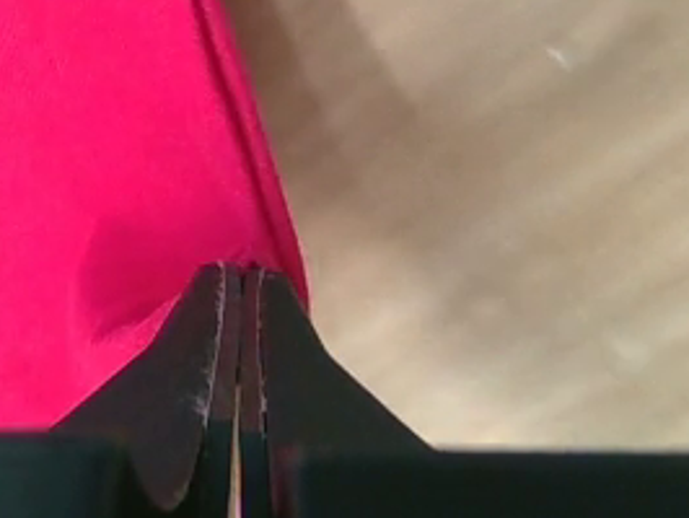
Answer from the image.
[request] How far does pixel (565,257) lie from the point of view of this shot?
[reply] ~191 mm
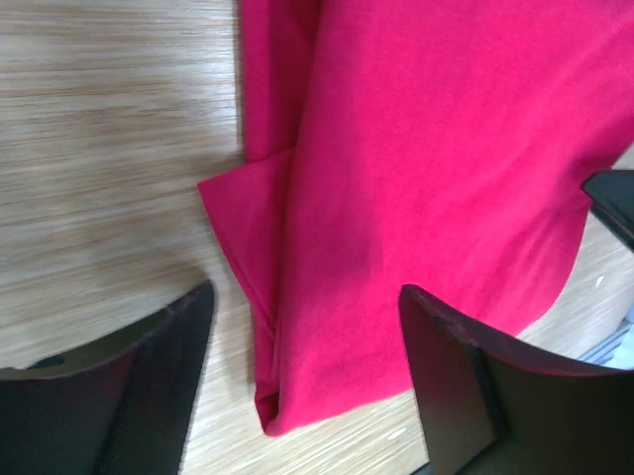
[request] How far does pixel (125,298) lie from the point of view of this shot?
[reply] ~134 mm
